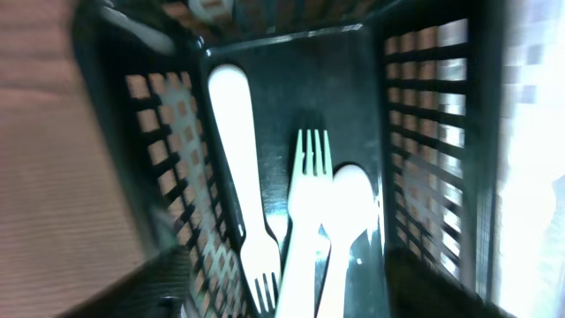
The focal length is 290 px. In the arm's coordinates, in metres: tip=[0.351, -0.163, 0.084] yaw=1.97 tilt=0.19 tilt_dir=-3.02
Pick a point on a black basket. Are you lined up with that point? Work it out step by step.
Black basket: at (385, 65)
Spot straight below the gripper: (276, 175)
Gap right in the image ~ 0.060 m
Gap up in the image ~ 0.066 m
Image right, in the arm's axes = (cos(yaw), sin(yaw)) = (cos(1.97), sin(1.97)) = (-0.389, 0.921)
Image up, in the arm's axes = (-sin(yaw), cos(yaw)) = (-0.921, -0.389)
Move = gap right * image right + gap up * image up = 0.060 * (-0.389, 0.921) + 0.066 * (-0.921, -0.389) = (-0.084, 0.030) m
Target = tip + move = (0.351, -0.163) + (-0.084, 0.030) = (0.267, -0.133) m
Length of the move = sqrt((-0.084)**2 + 0.030**2) = 0.089 m
Lined up (within 0.02 m)? 0.089 >= 0.02, so no
